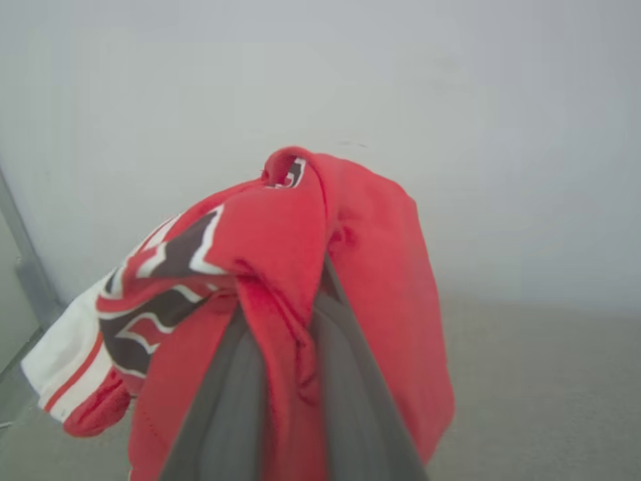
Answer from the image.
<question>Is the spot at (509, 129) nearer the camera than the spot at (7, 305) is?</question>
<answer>Yep</answer>
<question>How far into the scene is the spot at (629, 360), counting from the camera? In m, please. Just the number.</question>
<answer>0.401</answer>
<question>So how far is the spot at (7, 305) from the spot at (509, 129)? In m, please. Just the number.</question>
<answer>0.897</answer>
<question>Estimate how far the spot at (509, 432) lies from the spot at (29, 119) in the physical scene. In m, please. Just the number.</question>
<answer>0.823</answer>
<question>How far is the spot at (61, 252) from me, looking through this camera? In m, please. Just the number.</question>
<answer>0.673</answer>
